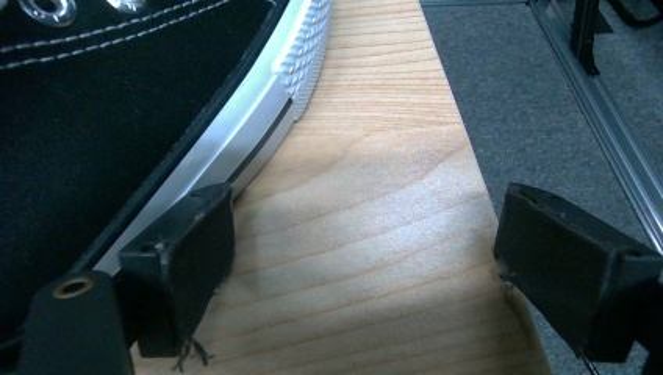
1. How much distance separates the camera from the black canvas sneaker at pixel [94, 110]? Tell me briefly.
From the viewpoint of this photo, the black canvas sneaker at pixel [94, 110] is 0.071m away.
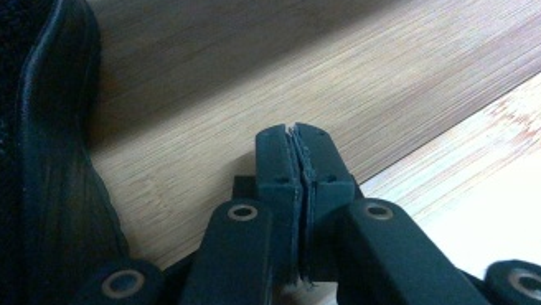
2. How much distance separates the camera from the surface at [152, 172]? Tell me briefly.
From the viewpoint of this photo, the surface at [152, 172] is 0.121m away.
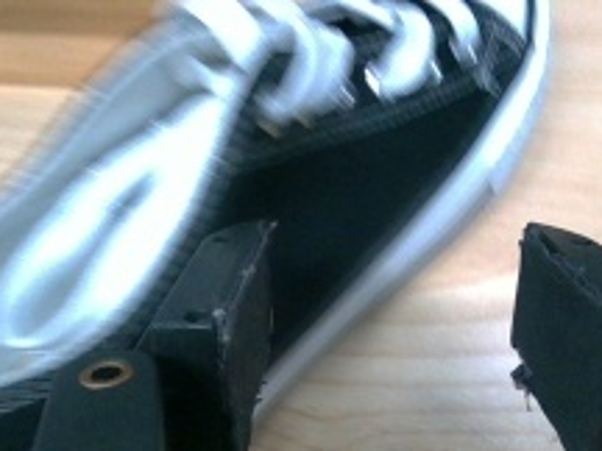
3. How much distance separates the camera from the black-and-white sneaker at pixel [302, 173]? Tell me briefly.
From the viewpoint of this photo, the black-and-white sneaker at pixel [302, 173] is 0.147m away.
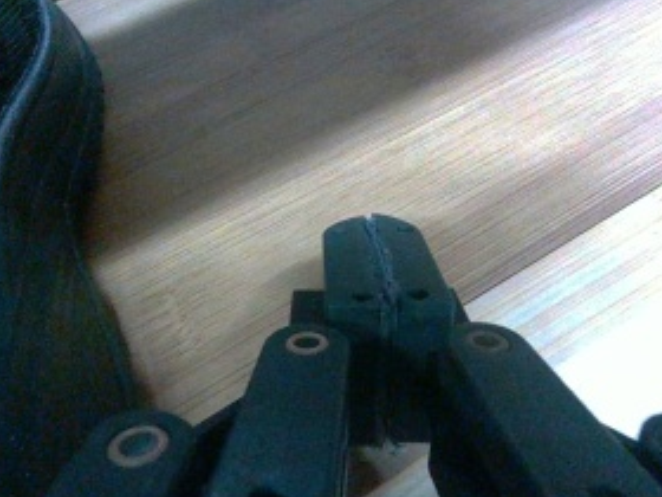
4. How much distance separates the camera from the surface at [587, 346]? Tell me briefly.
From the viewpoint of this photo, the surface at [587, 346] is 0.106m away.
